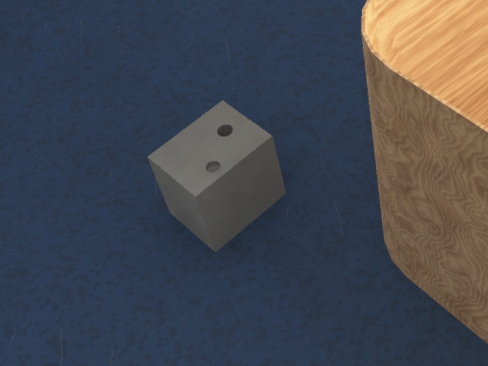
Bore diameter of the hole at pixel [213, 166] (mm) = 12 mm
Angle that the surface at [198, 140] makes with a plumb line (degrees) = 90°
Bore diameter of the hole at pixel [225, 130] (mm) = 13 mm
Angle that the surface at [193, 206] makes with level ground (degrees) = 90°
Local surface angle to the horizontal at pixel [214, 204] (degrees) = 90°
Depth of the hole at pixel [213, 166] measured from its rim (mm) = 5 mm
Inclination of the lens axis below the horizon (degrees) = 50°
